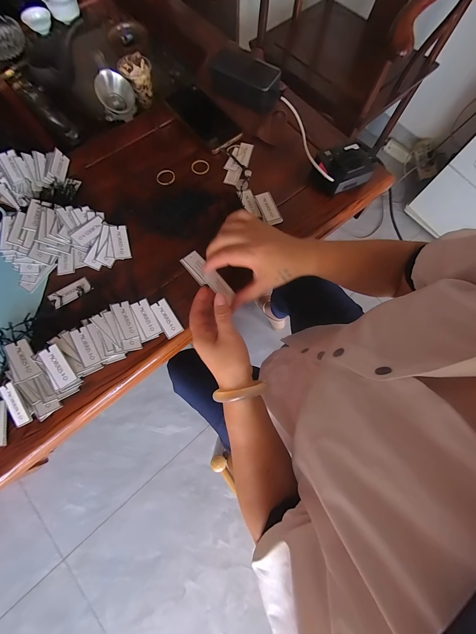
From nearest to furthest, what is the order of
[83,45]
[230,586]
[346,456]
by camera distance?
1. [346,456]
2. [83,45]
3. [230,586]

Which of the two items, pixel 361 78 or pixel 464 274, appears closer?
pixel 464 274

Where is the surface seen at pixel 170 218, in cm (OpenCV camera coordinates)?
(-11.6, -17.0, 41.8)

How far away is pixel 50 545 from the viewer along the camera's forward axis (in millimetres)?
979

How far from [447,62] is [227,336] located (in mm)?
1586

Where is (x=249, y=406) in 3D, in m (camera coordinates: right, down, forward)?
(0.013, 0.103, 0.280)

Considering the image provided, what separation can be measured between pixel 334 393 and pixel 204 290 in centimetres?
20.0

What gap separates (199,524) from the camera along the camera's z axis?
948mm

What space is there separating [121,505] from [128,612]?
14.35 inches

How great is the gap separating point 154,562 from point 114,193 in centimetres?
124.5

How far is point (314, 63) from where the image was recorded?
2.971 feet

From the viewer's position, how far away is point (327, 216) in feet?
1.397

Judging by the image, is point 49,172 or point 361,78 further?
point 361,78

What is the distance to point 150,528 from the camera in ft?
3.111

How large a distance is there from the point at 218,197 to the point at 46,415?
0.423 m

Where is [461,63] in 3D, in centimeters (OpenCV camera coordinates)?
(93.5, -106.4, 101.9)

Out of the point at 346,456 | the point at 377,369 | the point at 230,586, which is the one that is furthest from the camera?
the point at 230,586

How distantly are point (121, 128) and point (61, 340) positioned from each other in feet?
1.459

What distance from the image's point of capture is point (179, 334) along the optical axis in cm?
36.0

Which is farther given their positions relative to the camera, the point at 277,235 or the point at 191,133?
the point at 191,133

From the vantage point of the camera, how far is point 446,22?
723 millimetres

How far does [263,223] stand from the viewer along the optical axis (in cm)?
31.6

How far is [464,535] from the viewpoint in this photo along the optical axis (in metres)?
0.129
